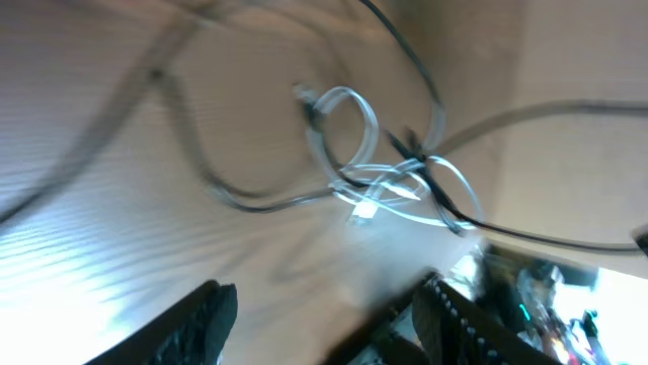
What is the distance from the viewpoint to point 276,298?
33.3 centimetres

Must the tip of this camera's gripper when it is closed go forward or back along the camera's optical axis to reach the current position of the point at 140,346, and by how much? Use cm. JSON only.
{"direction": "back", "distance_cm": 3.6}

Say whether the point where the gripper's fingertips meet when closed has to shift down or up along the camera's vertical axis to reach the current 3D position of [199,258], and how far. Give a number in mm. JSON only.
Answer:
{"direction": "down", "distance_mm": 26}

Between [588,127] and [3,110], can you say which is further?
[588,127]

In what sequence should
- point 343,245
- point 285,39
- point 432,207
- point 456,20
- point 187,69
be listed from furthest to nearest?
point 432,207 > point 456,20 > point 343,245 > point 285,39 > point 187,69

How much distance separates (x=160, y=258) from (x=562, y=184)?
0.84 m

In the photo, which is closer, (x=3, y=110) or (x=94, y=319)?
(x=3, y=110)

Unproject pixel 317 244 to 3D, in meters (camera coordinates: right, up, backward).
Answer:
(-0.010, -0.068, -0.363)

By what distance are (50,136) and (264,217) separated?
16.5 cm

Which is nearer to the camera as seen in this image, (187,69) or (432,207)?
(187,69)

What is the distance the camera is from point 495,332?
6.5 cm

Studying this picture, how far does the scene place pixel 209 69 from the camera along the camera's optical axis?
234 millimetres

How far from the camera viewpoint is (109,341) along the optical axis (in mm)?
223

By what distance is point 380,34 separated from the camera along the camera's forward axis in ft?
1.20

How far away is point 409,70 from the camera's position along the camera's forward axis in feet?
1.40

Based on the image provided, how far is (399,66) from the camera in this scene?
40.8 centimetres

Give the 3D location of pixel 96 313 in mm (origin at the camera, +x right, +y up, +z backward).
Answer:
(-151, -86, -213)

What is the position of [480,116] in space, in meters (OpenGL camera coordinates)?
(0.305, 0.132, -0.648)

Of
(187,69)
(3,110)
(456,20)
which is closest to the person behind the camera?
(3,110)

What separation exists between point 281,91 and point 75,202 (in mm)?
170

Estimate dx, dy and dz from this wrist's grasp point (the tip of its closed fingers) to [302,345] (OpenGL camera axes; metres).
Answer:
(-0.027, -0.155, -0.285)

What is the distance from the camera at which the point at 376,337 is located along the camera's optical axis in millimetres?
463

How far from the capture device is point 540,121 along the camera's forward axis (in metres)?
0.75

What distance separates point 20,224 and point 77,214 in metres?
0.03

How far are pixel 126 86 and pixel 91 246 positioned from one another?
0.10 metres

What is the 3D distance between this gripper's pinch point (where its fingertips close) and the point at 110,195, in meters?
0.18

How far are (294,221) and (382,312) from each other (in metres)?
0.27
